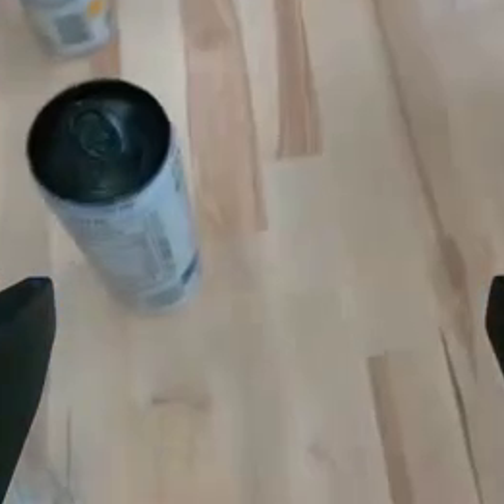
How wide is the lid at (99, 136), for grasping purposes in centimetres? Just about 5.3 centimetres.
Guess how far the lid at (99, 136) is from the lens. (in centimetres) I'd say 23.7 centimetres.
